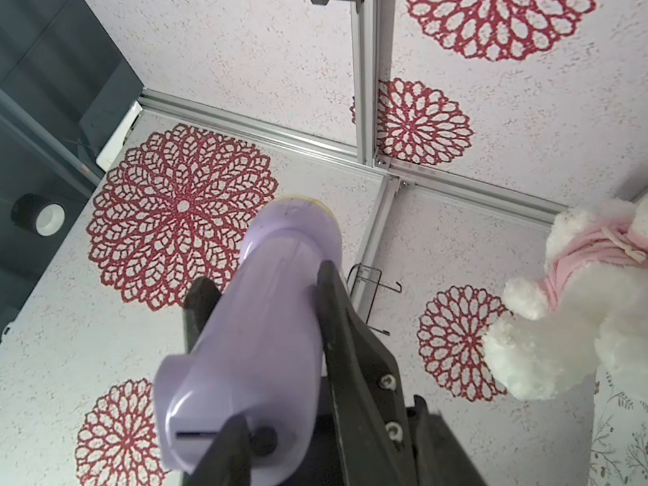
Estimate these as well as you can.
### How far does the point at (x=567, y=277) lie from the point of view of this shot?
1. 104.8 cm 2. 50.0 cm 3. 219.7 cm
2

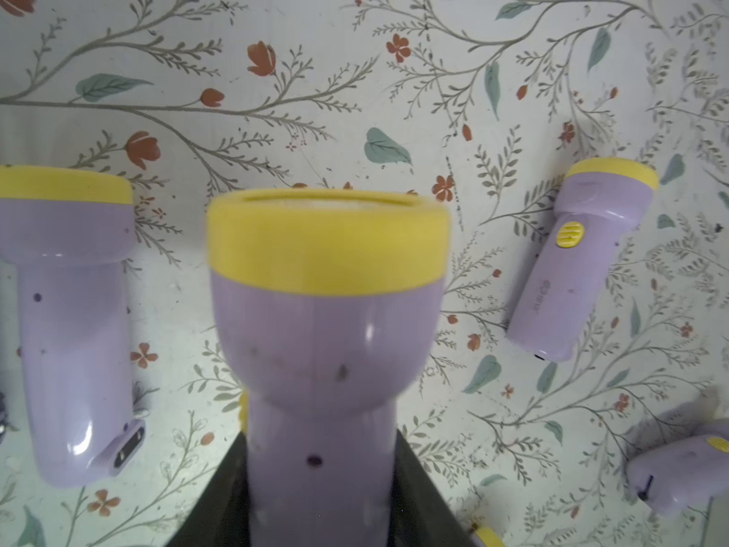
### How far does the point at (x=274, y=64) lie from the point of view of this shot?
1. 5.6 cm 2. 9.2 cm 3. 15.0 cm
3

